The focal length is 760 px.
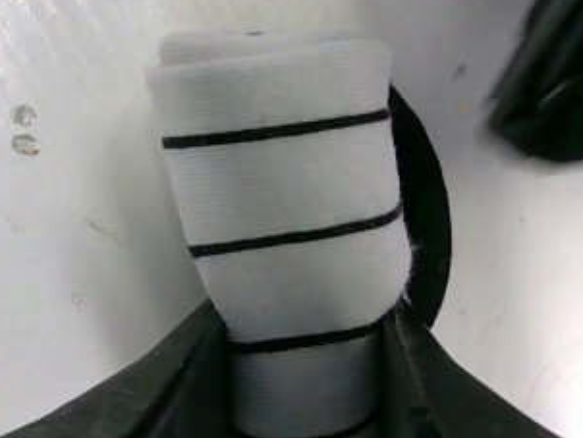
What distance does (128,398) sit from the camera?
0.090 meters

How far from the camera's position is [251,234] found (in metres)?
0.115

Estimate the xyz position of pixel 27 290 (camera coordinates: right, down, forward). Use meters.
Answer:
(-0.049, 0.013, 0.144)

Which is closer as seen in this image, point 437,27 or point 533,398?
point 437,27

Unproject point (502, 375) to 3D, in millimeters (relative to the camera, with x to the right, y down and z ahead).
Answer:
(48, 36, 171)

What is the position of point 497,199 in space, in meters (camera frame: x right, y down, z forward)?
(0.044, -0.004, 0.160)

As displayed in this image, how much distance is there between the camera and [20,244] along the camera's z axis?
0.142m

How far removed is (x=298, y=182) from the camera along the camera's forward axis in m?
0.113

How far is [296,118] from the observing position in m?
0.111

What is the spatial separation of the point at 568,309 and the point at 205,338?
0.096 metres

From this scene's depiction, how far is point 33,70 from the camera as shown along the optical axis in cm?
13.6

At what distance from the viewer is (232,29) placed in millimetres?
141

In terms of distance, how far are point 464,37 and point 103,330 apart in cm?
9.2

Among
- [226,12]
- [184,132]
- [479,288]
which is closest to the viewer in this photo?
[184,132]

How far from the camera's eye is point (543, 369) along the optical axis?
6.81 inches

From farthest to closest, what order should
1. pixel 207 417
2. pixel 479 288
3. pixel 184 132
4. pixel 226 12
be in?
pixel 479 288 → pixel 226 12 → pixel 184 132 → pixel 207 417

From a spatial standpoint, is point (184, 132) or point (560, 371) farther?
point (560, 371)

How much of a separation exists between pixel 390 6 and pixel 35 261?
0.271 feet

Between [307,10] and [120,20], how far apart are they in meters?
0.034

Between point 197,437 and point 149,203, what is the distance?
71 millimetres

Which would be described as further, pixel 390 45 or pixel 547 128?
pixel 390 45

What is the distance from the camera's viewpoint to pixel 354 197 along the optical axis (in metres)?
0.115

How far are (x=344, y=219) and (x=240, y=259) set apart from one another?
17 millimetres
